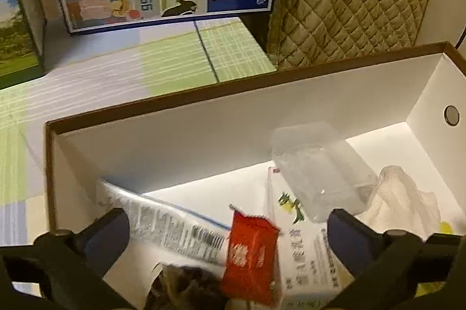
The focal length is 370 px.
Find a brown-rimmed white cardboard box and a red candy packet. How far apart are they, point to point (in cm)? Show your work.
Brown-rimmed white cardboard box: at (430, 90), depth ~ 32.6 cm
Red candy packet: at (249, 258), depth ~ 22.6 cm
Gap in the image plane ~ 22.4 cm
Depth gap = 32.6 - 22.6 = 10.0 cm
Straight-line distance = sqrt(gap in the image plane**2 + depth gap**2) = sqrt(22.4**2 + 10.0**2) = 24.5 cm
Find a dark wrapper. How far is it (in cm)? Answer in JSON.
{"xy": [184, 287], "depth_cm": 22.1}
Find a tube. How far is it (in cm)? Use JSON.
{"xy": [165, 226], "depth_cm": 26.8}
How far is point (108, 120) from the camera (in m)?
0.226
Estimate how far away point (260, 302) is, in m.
0.223
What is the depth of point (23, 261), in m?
0.081
